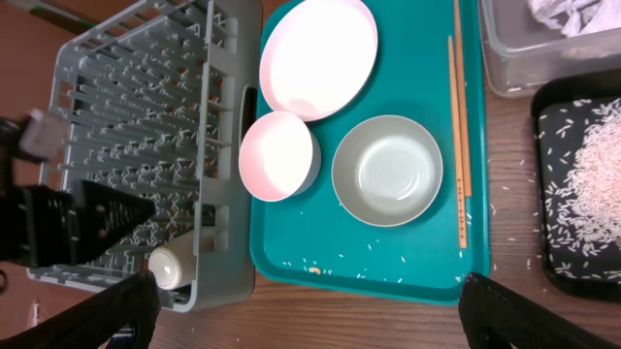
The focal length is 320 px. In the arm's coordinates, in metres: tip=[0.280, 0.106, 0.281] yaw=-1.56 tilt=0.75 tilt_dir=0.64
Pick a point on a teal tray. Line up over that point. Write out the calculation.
Teal tray: pixel (305, 231)
Going straight down, the gripper lands at: (435, 241)
Error right in the picture ≈ -0.166 m
Error up in the picture ≈ 0.010 m
Picture right, in the arm's axes = (cos(yaw), sin(yaw)) = (cos(-1.56), sin(-1.56)) = (0.011, -1.000)
Picture up, in the arm's axes = (-sin(yaw), cos(yaw)) = (1.000, 0.011)
Move = error right × picture right + error up × picture up = -0.166 × (0.011, -1.000) + 0.010 × (1.000, 0.011) = (0.008, 0.166) m
Goal = tip + move = (0.280, 0.106) + (0.008, 0.166) = (0.288, 0.272) m
Length of the move = √(0.008² + 0.166²) = 0.166 m
Lined up before the move (within 0.02 m)? 0.166 ≥ 0.02, so no
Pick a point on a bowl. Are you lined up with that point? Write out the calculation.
Bowl: pixel (278, 150)
Going straight down, the gripper lands at: (435, 241)
Error right in the picture ≈ -0.203 m
Error up in the picture ≈ 0.123 m
Picture right, in the arm's axes = (cos(yaw), sin(yaw)) = (cos(-1.56), sin(-1.56)) = (0.011, -1.000)
Picture up, in the arm's axes = (-sin(yaw), cos(yaw)) = (1.000, 0.011)
Move = error right × picture right + error up × picture up = -0.203 × (0.011, -1.000) + 0.123 × (1.000, 0.011) = (0.121, 0.204) m
Goal = tip + move = (0.280, 0.106) + (0.121, 0.204) = (0.401, 0.310) m
Length of the move = √(0.121² + 0.204²) = 0.237 m
Lined up (within 0.02 m)? 0.237 ≥ 0.02, so no
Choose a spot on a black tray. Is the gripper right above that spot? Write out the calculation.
Black tray: pixel (594, 86)
Going straight down, the gripper lands at: (435, 241)
Error right in the picture ≈ 0.145 m
Error up in the picture ≈ 0.140 m
Picture right, in the arm's axes = (cos(yaw), sin(yaw)) = (cos(-1.56), sin(-1.56)) = (0.011, -1.000)
Picture up, in the arm's axes = (-sin(yaw), cos(yaw)) = (1.000, 0.011)
Move = error right × picture right + error up × picture up = 0.145 × (0.011, -1.000) + 0.140 × (1.000, 0.011) = (0.142, -0.143) m
Goal = tip + move = (0.280, 0.106) + (0.142, -0.143) = (0.422, -0.037) m
Length of the move = √(0.142² + (-0.143)²) = 0.202 m
Lined up (within 0.02 m)? 0.202 ≥ 0.02, so no
